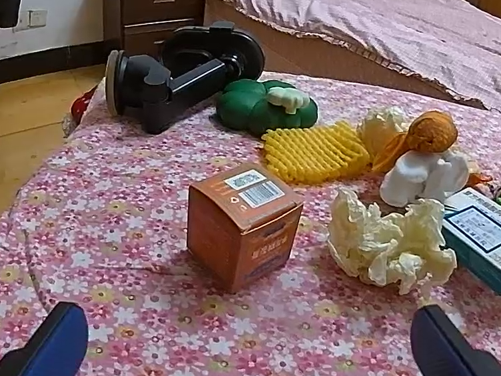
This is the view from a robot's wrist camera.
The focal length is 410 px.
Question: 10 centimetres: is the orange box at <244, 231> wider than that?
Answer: no

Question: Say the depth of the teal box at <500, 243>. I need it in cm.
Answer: 21.4 centimetres

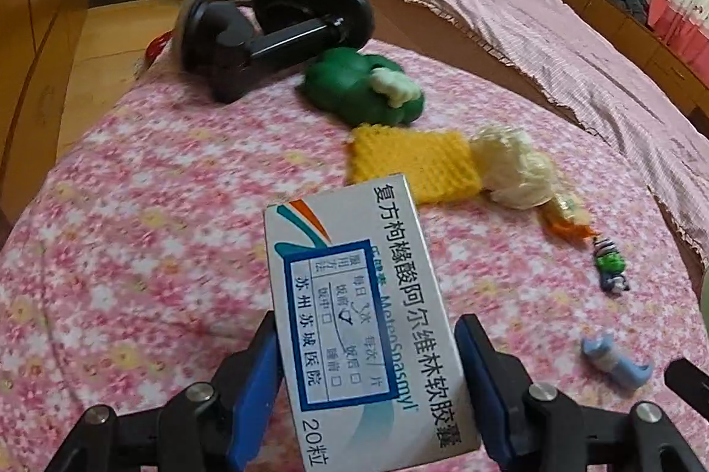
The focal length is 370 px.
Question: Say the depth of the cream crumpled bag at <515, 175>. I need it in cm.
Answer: 23.0 centimetres

